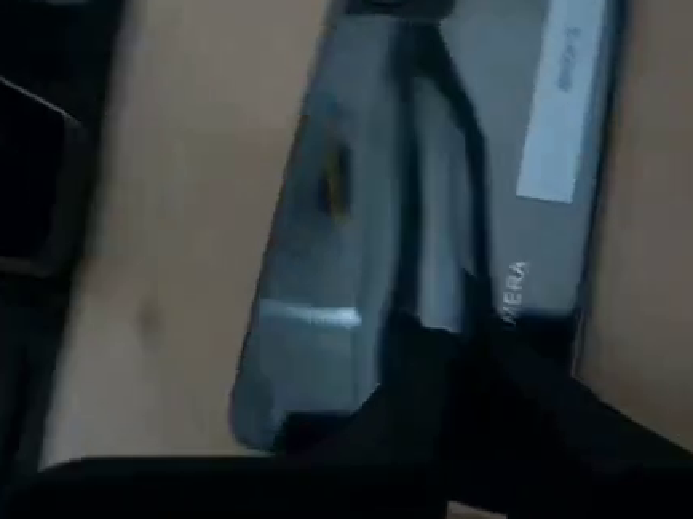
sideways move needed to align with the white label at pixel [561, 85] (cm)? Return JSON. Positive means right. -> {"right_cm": 2.0}
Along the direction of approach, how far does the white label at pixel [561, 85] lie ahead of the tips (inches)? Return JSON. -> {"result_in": 0.8}
